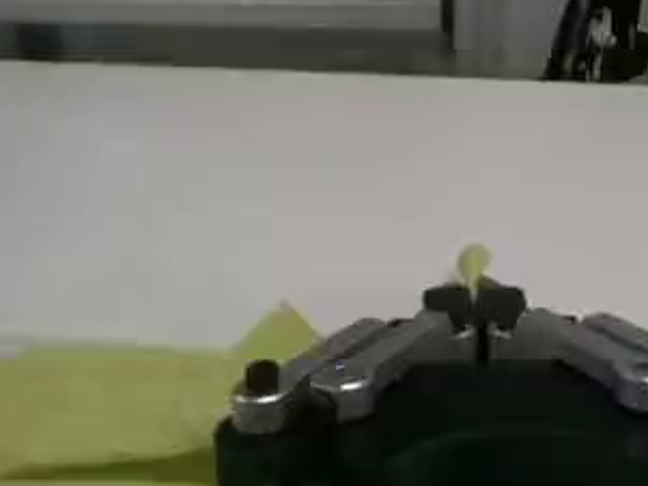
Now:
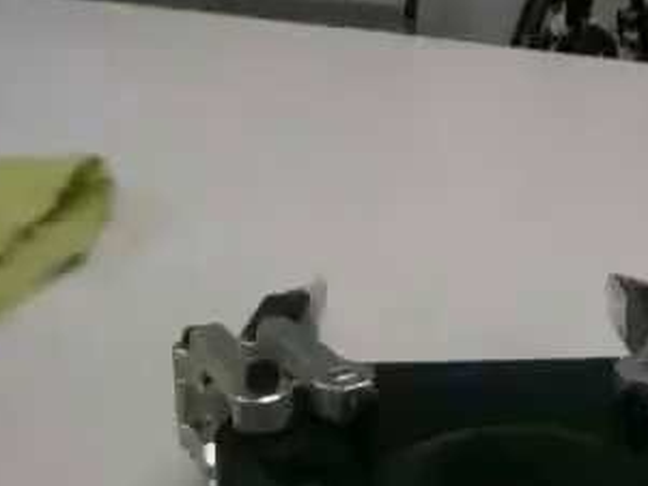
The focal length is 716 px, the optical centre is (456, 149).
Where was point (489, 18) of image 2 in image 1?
[528, 33]
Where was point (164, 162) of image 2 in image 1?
[193, 262]
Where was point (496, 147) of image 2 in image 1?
[567, 210]
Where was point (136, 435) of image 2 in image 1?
out of view
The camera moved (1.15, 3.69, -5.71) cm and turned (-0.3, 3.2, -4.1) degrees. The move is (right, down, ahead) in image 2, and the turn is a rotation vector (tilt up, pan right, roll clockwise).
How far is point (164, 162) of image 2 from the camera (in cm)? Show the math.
Match in image 1: (193, 262)
Lens distortion: small
Without the rotation = (193, 262) rotated by (0.3, -3.2, 4.1) degrees = (139, 240)
Parallax in y = 240 - 162 = 78 px
Pixels from centre = 240 - 149 = 91 px
Depth = (focal length * move down - pixels from centre * move ahead) / parallax = (716 * 3.69 - 91 * (-5.71)) / 78 = (2642.04 - (-519.61)) / 78 = 3161.65 / 78 = 40.5 cm
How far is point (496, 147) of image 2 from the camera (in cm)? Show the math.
Match in image 1: (567, 210)
Lens distortion: small
Without the rotation = (567, 210) rotated by (0.3, -3.2, 4.1) degrees = (522, 212)
Parallax in y = 212 - 147 = 65 px
Pixels from centre = 212 - 149 = 63 px
Depth = (focal length * move down - pixels from centre * move ahead) / parallax = (716 * 3.69 - 63 * (-5.71)) / 65 = (2642.04 - (-359.73)) / 65 = 3001.77 / 65 = 46.2 cm
